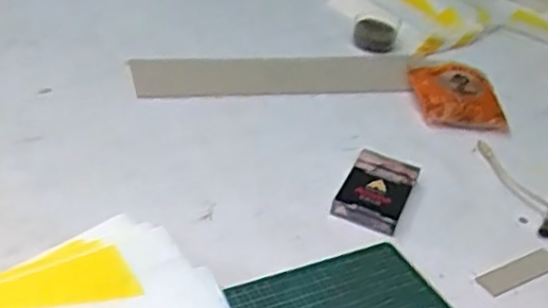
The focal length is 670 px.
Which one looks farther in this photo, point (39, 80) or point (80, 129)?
point (39, 80)

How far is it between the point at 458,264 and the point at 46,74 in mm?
511

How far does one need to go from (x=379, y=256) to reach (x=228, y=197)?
5.95 inches

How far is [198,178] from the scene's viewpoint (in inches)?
26.07

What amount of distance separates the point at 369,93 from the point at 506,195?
20.8 cm

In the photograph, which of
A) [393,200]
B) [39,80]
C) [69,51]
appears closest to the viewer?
[393,200]

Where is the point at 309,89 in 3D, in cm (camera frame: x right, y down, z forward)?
(4.3, -7.9, 83.4)

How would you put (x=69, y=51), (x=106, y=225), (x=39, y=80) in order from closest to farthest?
(x=106, y=225) < (x=39, y=80) < (x=69, y=51)

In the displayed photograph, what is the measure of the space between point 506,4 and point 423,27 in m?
0.231

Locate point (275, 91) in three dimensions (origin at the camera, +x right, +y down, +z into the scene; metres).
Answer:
(0.002, -0.076, 0.827)

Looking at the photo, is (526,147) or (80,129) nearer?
(80,129)

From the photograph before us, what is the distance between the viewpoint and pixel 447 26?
3.295ft

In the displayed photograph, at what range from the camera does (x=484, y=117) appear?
0.788m

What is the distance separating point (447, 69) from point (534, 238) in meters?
0.274

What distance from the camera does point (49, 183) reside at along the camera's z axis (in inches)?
24.46

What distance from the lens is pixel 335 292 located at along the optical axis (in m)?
0.552

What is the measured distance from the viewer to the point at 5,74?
0.799 metres

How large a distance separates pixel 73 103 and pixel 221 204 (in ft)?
0.762

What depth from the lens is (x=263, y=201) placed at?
643 millimetres

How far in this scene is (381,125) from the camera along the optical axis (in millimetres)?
775

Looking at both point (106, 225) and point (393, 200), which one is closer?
point (106, 225)

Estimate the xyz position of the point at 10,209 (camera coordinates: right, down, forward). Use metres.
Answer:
(-0.234, 0.049, 0.586)

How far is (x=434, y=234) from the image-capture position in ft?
2.085
